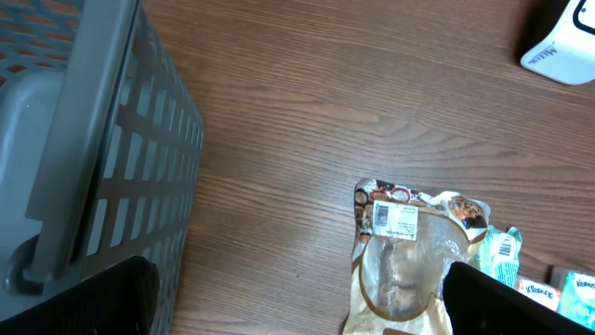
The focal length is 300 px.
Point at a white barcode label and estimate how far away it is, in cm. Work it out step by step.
Position in the image: (395, 215)
Endpoints: (373, 217), (417, 223)
Apparent span = √((417 − 373)² + (223 − 217)²) = 44 px
Actual span ≈ 4.7 cm
Distance from the camera = focal length × actual span ÷ apparent span = 300 × 4.7 ÷ 44 = 32.0 cm
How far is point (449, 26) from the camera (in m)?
0.402
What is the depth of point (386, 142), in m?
0.386
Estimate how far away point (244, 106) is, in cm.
38.6
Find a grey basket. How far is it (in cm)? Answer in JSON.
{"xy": [102, 121], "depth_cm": 10.2}
